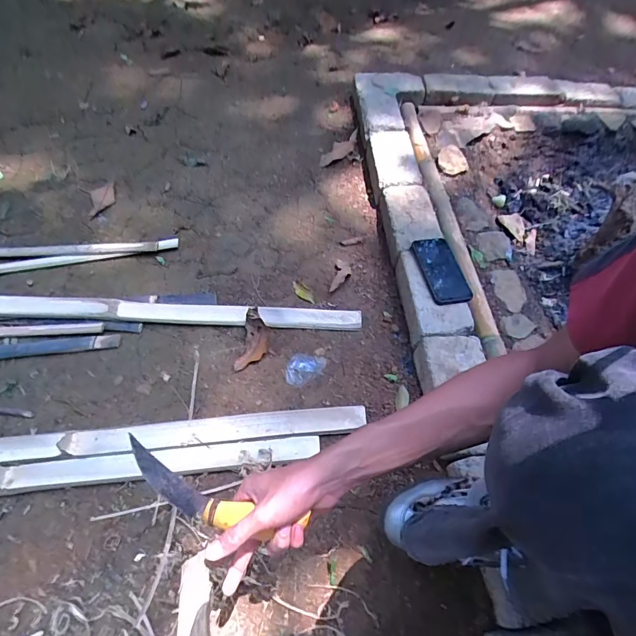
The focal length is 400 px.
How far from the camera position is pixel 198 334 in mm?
791

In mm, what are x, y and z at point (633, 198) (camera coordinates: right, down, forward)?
(670, -254, 840)

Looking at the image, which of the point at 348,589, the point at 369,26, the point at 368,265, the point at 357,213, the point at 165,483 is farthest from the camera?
the point at 369,26

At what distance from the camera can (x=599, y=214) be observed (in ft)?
3.55

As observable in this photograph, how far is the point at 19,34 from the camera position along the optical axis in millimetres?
1312

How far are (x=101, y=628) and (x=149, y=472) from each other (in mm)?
277

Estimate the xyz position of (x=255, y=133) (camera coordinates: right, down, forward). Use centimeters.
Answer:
(-18.2, -54.1, 115.8)

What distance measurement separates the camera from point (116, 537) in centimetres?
58.6

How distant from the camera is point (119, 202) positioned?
98.0cm

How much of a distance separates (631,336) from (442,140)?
960 mm

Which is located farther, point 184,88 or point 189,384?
point 184,88

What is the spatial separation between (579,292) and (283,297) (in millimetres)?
582

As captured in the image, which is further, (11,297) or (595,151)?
(595,151)

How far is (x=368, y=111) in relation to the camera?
3.752 feet

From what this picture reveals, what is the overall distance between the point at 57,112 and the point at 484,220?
1.26 m

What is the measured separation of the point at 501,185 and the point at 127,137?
3.612 feet

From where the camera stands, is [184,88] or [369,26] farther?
[369,26]

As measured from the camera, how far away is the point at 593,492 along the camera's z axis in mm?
154

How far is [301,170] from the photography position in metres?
1.08

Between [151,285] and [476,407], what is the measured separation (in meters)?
0.71

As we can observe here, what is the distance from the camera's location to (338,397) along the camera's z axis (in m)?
0.73

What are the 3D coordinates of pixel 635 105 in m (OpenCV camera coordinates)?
(1.021, -0.686, 1.273)

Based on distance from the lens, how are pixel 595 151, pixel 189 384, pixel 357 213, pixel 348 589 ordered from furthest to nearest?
pixel 595 151, pixel 357 213, pixel 189 384, pixel 348 589
